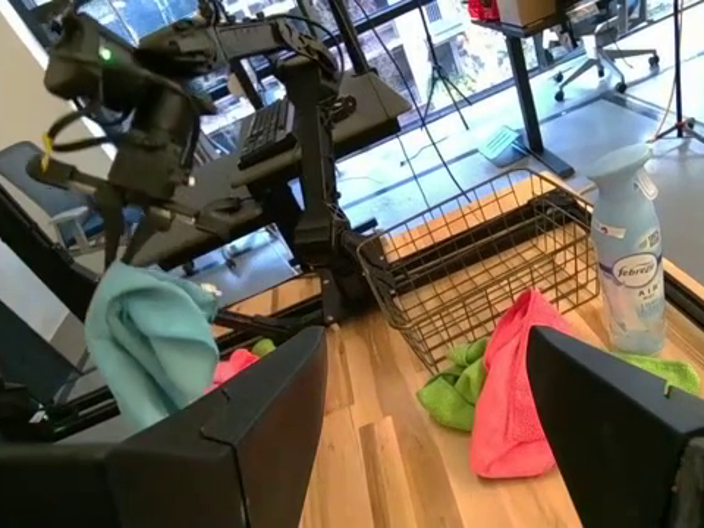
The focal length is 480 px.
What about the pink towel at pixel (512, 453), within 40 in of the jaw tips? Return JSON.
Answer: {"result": true}
